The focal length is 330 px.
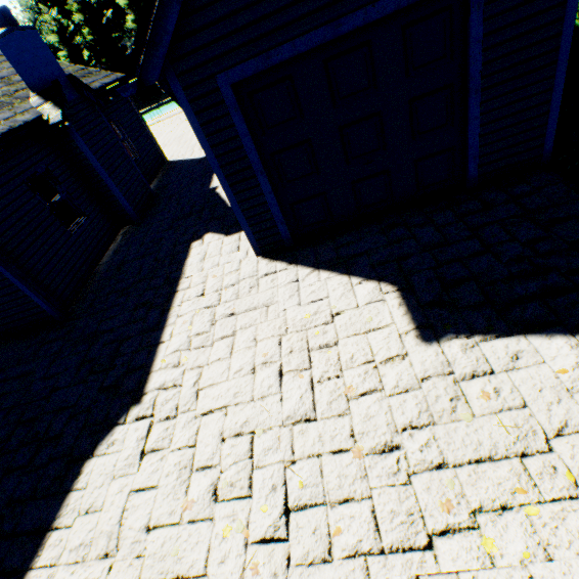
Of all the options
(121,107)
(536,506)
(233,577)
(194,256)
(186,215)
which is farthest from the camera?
(121,107)

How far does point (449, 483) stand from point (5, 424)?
6.64m

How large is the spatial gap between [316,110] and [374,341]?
3455 mm

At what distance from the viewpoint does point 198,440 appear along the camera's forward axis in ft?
12.9

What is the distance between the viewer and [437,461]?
3.00 meters

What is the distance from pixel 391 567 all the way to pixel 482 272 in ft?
11.3

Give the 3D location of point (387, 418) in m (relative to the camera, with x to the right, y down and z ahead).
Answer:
(1.00, 1.33, 3.42)

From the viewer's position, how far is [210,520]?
3251 mm

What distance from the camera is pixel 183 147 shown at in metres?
15.8

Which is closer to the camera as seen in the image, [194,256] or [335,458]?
[335,458]

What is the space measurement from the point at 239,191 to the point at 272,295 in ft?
6.10

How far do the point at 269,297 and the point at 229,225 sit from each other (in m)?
3.18

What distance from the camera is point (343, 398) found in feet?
12.2

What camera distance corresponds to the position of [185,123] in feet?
68.3

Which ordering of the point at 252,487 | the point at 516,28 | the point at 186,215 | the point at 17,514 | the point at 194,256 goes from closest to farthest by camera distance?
the point at 252,487 < the point at 17,514 < the point at 516,28 < the point at 194,256 < the point at 186,215

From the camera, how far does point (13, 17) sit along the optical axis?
782 cm

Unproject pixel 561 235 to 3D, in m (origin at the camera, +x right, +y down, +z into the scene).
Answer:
(3.53, -0.70, 4.40)

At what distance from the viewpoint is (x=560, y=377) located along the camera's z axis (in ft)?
10.4

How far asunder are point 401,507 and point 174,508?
2.31 meters

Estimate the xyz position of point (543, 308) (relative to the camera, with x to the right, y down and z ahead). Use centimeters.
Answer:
(282, 21, 374)

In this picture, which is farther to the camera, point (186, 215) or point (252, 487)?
point (186, 215)

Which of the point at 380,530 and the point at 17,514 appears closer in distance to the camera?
the point at 380,530

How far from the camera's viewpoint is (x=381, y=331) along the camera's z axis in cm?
422
